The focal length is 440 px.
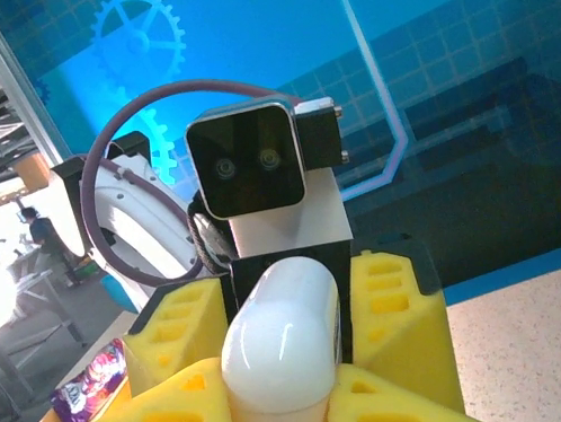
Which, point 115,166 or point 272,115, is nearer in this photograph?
point 272,115

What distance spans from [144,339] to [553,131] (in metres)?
0.700

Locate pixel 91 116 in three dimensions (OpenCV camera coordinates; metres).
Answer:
(-0.317, -0.158, 0.741)

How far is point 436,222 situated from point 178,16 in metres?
0.514

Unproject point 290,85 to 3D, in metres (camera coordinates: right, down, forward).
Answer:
(0.014, -0.191, 0.679)

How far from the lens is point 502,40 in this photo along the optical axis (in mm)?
622

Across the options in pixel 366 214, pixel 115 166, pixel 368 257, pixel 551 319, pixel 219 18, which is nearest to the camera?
pixel 368 257

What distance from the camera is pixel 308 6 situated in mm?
642

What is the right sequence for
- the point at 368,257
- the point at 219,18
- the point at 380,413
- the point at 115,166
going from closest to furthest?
the point at 380,413, the point at 368,257, the point at 115,166, the point at 219,18

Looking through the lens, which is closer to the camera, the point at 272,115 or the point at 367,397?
the point at 367,397

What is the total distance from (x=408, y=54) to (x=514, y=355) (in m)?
0.428

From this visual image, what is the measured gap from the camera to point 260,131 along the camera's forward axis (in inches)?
6.57

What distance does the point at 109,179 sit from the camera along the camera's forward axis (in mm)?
383

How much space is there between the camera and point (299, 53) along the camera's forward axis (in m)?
0.663

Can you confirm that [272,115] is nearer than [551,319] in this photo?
Yes

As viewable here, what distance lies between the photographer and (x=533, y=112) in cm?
64.4

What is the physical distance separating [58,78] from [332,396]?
798 mm

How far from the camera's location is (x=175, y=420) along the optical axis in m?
0.068

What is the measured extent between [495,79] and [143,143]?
0.504m

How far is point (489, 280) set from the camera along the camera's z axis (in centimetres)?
69.9

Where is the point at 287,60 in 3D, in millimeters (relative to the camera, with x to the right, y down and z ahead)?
(11, -225, 668)

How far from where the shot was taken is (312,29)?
65.0 centimetres

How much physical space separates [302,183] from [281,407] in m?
0.111
